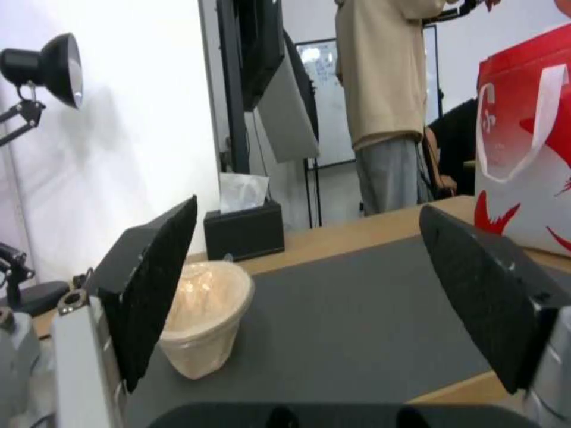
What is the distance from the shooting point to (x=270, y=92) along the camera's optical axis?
1954 mm

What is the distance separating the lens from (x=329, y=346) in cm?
38.2

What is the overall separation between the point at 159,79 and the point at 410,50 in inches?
40.06

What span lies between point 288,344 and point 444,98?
3.69 m

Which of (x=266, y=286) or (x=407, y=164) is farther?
(x=407, y=164)

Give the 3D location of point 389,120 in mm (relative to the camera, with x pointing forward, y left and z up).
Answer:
(1265, -457, 307)

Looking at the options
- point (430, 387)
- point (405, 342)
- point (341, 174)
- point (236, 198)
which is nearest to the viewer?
point (430, 387)

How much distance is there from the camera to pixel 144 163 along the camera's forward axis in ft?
2.75

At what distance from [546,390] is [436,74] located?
384.9cm

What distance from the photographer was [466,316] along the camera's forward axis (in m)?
0.10

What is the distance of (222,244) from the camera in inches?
28.66

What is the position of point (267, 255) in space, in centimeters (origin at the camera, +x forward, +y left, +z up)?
(74.9, 4.5, -8.0)

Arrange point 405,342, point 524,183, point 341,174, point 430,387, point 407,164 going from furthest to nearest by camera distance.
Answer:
1. point 341,174
2. point 407,164
3. point 524,183
4. point 405,342
5. point 430,387

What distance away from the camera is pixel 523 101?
0.46 metres

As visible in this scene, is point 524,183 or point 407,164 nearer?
point 524,183

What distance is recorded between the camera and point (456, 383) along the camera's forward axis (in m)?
0.30

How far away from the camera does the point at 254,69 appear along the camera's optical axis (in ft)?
3.08

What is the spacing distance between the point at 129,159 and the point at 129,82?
6.41 inches

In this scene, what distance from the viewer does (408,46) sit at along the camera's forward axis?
1.23 m

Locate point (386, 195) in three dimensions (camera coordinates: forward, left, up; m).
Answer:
(1.353, -0.472, 0.063)

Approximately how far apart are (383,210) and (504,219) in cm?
83.3

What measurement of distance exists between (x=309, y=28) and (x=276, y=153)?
1407 mm

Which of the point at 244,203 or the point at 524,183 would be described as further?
the point at 244,203
